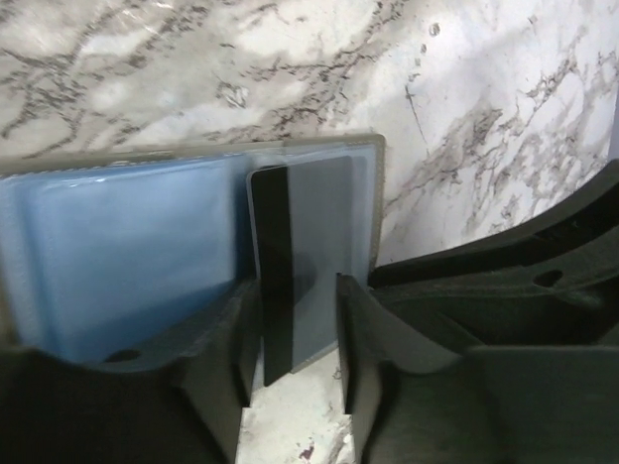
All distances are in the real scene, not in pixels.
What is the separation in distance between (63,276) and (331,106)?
115 mm

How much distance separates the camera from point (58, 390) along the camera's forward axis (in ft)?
0.128

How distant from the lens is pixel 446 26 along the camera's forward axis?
0.203m

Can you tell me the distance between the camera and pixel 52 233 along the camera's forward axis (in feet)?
0.319

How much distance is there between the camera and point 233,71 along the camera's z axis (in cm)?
13.1

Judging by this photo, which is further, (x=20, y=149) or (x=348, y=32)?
(x=348, y=32)

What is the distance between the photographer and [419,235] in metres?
0.231

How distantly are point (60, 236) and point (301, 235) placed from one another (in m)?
0.081

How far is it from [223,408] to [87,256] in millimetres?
54

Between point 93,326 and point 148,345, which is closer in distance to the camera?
point 148,345

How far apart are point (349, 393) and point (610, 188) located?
0.421ft

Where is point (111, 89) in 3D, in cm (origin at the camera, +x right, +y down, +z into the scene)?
(-5.5, -4.0, 10.8)

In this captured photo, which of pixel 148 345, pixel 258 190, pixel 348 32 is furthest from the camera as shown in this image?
pixel 348 32

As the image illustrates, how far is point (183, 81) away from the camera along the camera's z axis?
0.396ft

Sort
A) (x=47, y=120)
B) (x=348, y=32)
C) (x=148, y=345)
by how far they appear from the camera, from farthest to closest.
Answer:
1. (x=348, y=32)
2. (x=47, y=120)
3. (x=148, y=345)

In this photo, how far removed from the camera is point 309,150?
160mm

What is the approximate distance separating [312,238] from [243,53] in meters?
0.073

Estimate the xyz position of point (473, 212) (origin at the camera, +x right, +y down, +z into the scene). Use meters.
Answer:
(0.116, -0.014, 0.272)

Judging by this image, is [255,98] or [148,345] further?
[255,98]

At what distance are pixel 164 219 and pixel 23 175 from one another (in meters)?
0.035

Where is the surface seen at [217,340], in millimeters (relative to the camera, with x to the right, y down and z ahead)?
(-20, 24, 86)

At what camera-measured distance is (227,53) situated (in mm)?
128

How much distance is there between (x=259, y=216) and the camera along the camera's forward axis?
0.134 meters
